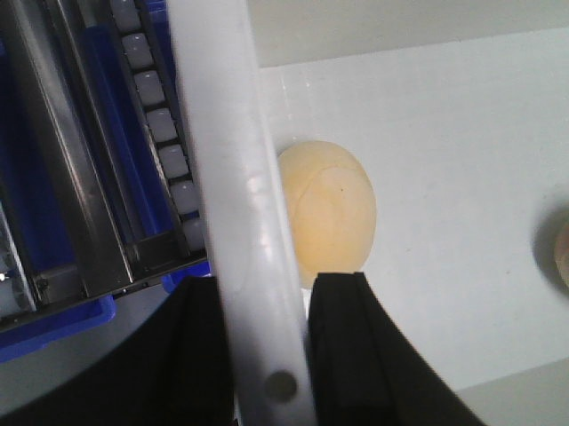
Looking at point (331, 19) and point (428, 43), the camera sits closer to point (331, 19).
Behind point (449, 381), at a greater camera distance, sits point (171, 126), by 54 millimetres.
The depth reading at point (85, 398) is 65 millimetres.
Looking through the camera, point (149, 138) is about 374 millimetres away.
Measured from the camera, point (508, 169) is 350 millimetres away.
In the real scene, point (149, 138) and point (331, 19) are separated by 195 millimetres, point to point.
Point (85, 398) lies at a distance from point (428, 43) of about 341 millimetres.
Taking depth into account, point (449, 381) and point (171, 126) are 299 millimetres apart.
